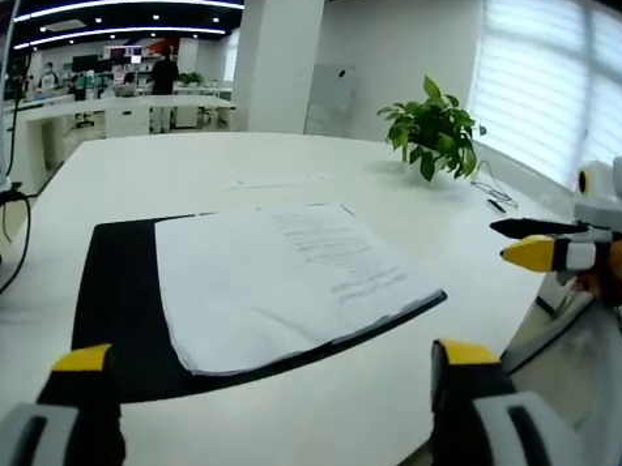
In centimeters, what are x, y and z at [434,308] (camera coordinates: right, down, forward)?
(18.1, 10.9, 36.0)

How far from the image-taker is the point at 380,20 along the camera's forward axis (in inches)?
101.96

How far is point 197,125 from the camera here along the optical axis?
14.219ft

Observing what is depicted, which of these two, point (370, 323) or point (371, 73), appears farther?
point (371, 73)

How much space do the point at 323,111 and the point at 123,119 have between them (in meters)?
2.71

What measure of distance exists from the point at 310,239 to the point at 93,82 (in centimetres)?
564.4

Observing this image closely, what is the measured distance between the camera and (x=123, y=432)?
138 mm

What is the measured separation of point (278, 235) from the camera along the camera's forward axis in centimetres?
43.0

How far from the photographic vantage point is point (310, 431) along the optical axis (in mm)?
190

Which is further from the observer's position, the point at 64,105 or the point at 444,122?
the point at 64,105

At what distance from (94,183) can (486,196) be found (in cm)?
141.3

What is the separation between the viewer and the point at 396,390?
0.779 feet

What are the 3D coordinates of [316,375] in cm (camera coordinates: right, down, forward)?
(0.9, 13.8, 24.3)

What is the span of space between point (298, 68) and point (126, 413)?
10.491 ft

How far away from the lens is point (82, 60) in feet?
9.80

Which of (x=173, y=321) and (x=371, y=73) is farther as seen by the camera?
(x=371, y=73)

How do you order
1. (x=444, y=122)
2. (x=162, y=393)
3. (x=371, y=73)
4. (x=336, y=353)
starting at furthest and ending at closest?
(x=371, y=73), (x=444, y=122), (x=336, y=353), (x=162, y=393)

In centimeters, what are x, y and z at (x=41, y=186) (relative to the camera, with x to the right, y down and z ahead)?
(-251.0, -42.5, 161.2)

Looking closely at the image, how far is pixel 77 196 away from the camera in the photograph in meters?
0.42

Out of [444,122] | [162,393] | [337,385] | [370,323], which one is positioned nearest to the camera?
[162,393]

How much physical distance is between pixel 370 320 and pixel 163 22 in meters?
7.31

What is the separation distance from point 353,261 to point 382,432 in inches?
9.87

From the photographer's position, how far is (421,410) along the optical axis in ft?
0.72
